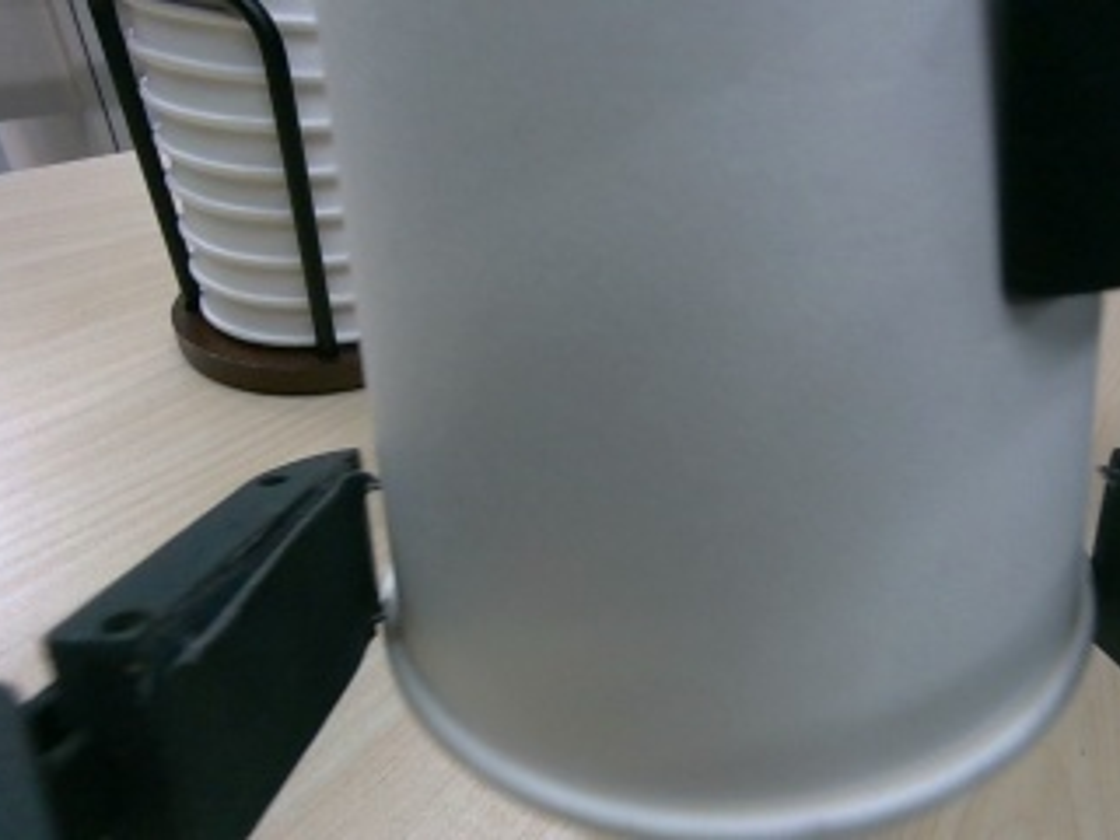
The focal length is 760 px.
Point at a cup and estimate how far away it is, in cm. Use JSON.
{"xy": [722, 404], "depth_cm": 5.4}
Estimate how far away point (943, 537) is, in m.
0.06
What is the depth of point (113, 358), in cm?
27.1
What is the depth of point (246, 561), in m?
0.07
